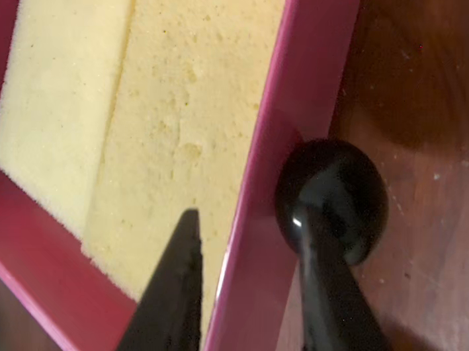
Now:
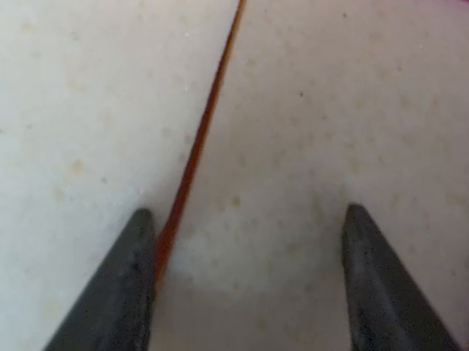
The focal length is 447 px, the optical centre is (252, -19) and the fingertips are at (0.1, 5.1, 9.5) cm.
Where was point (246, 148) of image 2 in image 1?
[141, 63]
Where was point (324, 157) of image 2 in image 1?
[176, 69]
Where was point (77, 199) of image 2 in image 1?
[77, 93]
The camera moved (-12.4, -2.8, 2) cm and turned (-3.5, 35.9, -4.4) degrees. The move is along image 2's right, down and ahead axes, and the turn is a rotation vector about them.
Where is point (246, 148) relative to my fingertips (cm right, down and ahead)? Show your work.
Match in image 1: (141, 63)
Lens distortion: small
Without the rotation = (141, 63) rotated by (3.5, -35.9, 4.4) degrees = (-283, 41)
Shift in x = -283 - 246 = -529 px
Pixels from centre = -283 - 252 = -535 px
Depth = (focal length * move right - pixels from centre * move ahead) / shift = (447 * (-12.4) - (-535) * 2) / (-529) = (-5542.8 - (-1070)) / (-529) = -4472.8 / (-529) = 8.5 cm
Right of the camera: about -0.1 cm
Down from the camera: about 3.0 cm
Offset = (right, down, depth) - fingertips = (-0.1, 3.0, 8.5) - (0.1, 5.1, 9.5) = (-0.2, -2.1, -1.0) cm
Is that point where the fingertips would close? no
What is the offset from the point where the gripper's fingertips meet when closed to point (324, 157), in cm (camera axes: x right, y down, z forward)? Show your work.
Match in image 1: (176, 69)
Lens distortion: small
Without the rotation = (176, 69) rotated by (3.5, -35.9, 4.4) degrees = (-209, 48)
Shift in x = -209 - 324 = -533 px
Pixels from centre = -209 - 252 = -461 px
Depth = (focal length * move right - pixels from centre * move ahead) / shift = (447 * (-12.4) - (-461) * 2) / (-533) = (-5542.8 - (-922)) / (-533) = -4620.8 / (-533) = 8.7 cm
Right of the camera: about 1.4 cm
Down from the camera: about 3.2 cm
Offset = (right, down, depth) - fingertips = (1.4, 3.2, 8.7) - (0.1, 5.1, 9.5) = (1.3, -1.9, -0.8) cm
Is that point where the fingertips would close? no
